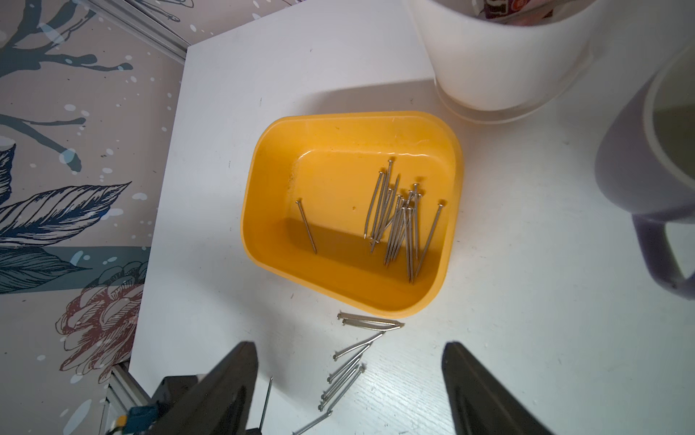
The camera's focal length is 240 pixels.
Sideways adjustment for the nail seen at 298,201 (centimeters)? Reply in plain English.
The left/right displacement of the nail seen at 298,201 relative to the tool tip is 7.1 cm to the left.
Give the along-axis distance from the fingertip plane to the nail seen at 298,201. (in centimeters) Reply in plain English.
The remaining forward travel before the fingers are even with the nail seen at 298,201 is 24.5 cm.
